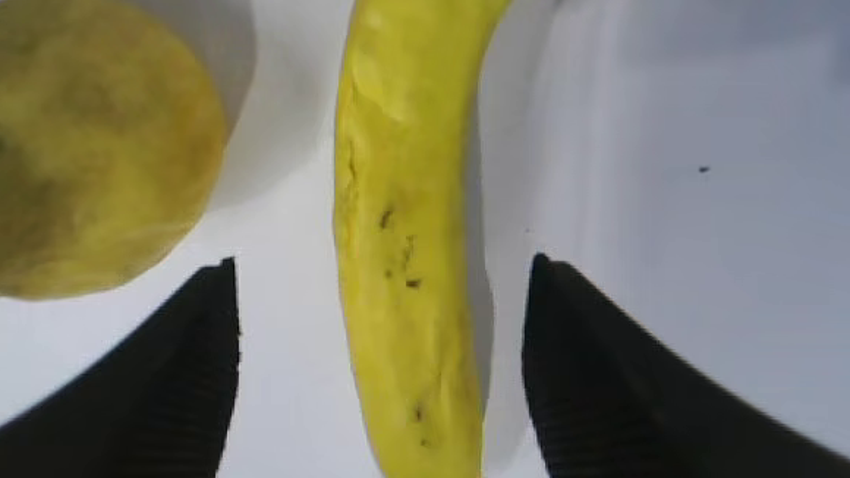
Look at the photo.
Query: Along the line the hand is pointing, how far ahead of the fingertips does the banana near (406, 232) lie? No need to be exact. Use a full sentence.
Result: The forward offset of the banana near (406, 232) from the gripper's fingertips along the gripper's axis is 38 mm.
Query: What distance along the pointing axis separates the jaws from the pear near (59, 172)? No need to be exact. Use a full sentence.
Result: Projected onto the approach axis, the distance from the fingertips to the pear near (59, 172) comes to 30 mm.
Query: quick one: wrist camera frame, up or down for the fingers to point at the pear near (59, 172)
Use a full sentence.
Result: To point right at the pear near (59, 172), the image-frame shift for the gripper is up.
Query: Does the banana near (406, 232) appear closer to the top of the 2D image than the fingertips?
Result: Yes.
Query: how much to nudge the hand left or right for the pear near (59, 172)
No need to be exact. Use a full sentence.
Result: The lateral move that lines the hand up with the pear near (59, 172) is 62 mm to the left.
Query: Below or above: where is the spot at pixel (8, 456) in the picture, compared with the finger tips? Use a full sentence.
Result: The spot at pixel (8, 456) appears below the finger tips in the picture.
